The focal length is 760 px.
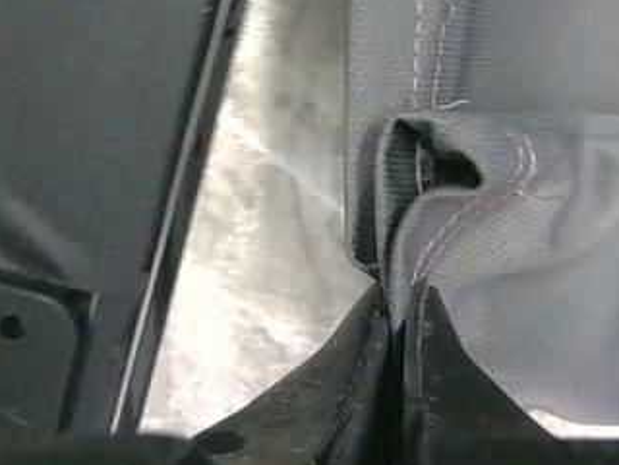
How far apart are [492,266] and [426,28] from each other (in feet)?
0.202

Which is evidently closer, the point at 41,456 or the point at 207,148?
the point at 41,456

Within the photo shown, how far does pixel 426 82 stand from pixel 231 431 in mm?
91

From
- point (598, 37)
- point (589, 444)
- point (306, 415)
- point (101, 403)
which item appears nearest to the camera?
point (589, 444)

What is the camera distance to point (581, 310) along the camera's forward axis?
0.192 metres

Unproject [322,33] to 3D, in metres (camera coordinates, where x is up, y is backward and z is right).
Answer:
(0.048, -0.183, 0.003)

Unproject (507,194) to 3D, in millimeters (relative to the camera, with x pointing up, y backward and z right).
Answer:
(8, -167, 45)

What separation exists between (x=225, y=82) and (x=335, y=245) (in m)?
0.048

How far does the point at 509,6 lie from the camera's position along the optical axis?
6.93 inches

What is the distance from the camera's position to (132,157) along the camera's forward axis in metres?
0.191

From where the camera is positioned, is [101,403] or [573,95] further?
[101,403]

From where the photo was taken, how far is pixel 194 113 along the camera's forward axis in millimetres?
189

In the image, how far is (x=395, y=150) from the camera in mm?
148

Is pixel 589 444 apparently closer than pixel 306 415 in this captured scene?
Yes

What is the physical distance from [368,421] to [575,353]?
0.410 feet

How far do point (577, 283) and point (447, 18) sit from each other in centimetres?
8.0

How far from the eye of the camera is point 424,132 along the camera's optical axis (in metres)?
0.148

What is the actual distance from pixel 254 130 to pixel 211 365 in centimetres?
6.3

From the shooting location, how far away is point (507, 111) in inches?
7.14

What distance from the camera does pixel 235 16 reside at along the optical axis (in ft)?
0.598

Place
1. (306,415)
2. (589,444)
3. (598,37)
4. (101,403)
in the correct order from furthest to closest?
1. (101,403)
2. (598,37)
3. (306,415)
4. (589,444)

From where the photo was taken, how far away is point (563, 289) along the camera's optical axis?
19.1cm

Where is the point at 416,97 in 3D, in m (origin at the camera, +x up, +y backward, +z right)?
(0.027, -0.152, 0.022)
